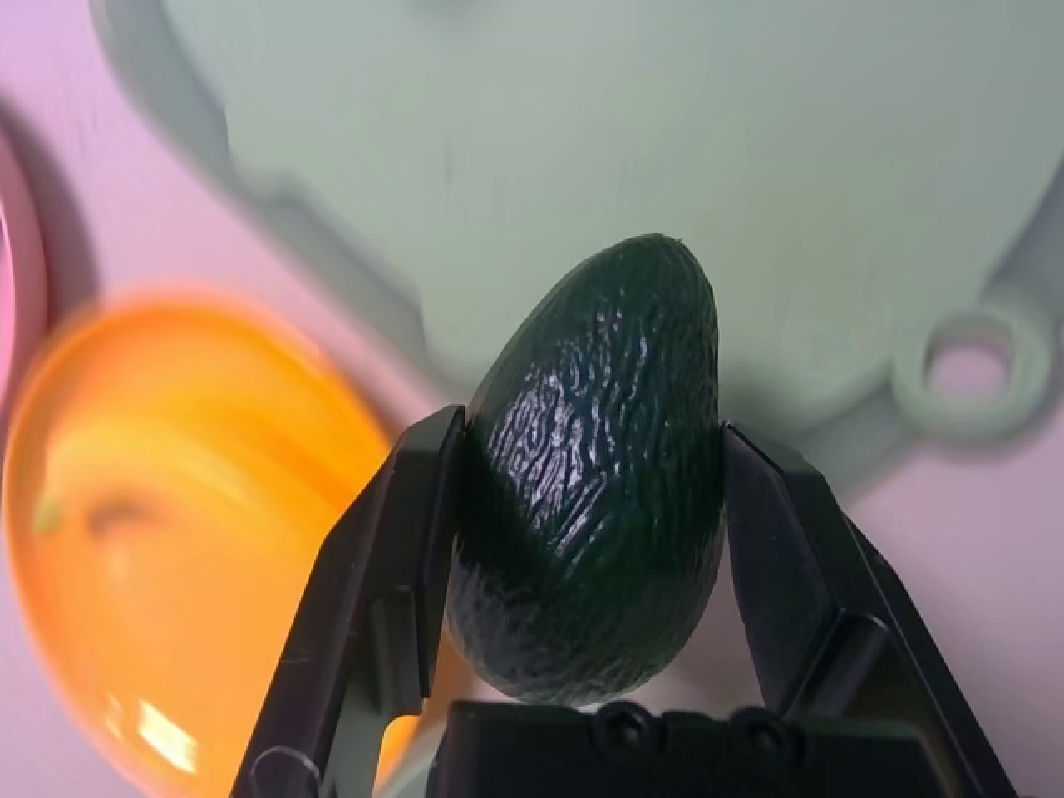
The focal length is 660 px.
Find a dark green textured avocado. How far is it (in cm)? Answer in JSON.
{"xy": [586, 561], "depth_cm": 10.5}
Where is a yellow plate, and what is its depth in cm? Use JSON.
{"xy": [190, 449], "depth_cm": 24.3}
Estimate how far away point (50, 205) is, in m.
0.271
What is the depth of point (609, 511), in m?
0.105
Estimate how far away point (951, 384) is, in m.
0.169
